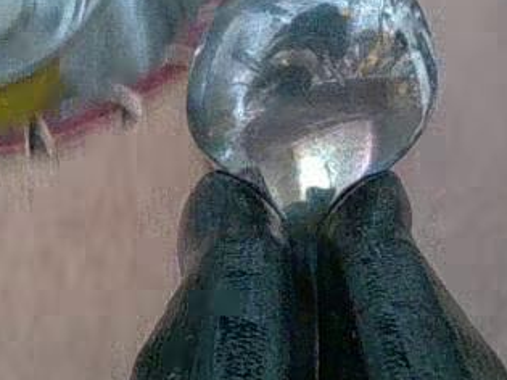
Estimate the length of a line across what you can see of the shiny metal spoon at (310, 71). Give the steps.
True size ≈ 3.9 cm
Endpoints: (222, 5), (411, 147)
Size in pixels = √((411 - 222)² + (147 - 5)²) = 236 px
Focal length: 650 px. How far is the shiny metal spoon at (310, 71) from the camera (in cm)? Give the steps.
Distance = focal length · true size / size in pixels = 650 · 3.9 / 236 = 10.7 cm
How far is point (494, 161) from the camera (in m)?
0.153
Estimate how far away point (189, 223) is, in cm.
9.2
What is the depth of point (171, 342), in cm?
6.4
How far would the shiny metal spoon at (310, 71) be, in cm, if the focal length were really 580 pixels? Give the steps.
Distance = focal length · true size / size in pixels = 580 · 3.9 / 236 = 9.6 cm
